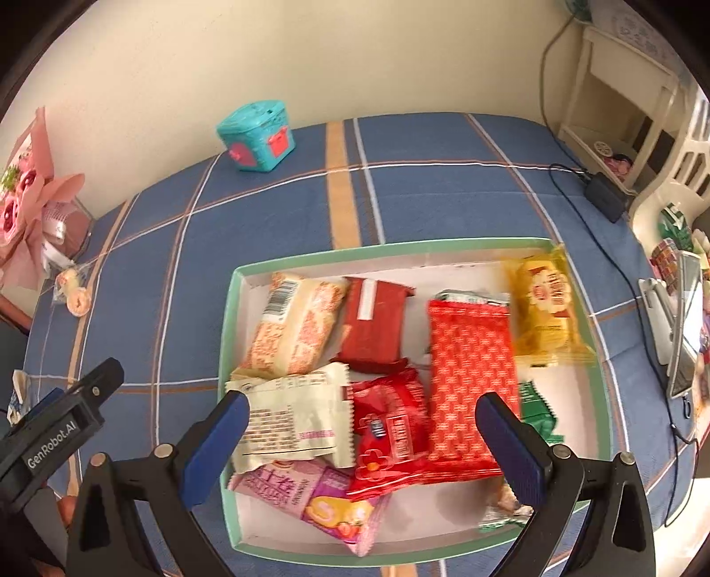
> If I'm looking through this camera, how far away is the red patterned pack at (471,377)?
roughly 14.6 cm
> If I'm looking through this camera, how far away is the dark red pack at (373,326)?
roughly 18.8 cm
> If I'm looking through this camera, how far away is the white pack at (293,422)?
roughly 14.6 cm
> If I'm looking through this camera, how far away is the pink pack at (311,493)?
roughly 13.7 cm
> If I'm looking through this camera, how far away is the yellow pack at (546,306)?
roughly 15.7 cm
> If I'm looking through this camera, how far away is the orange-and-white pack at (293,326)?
roughly 18.0 cm
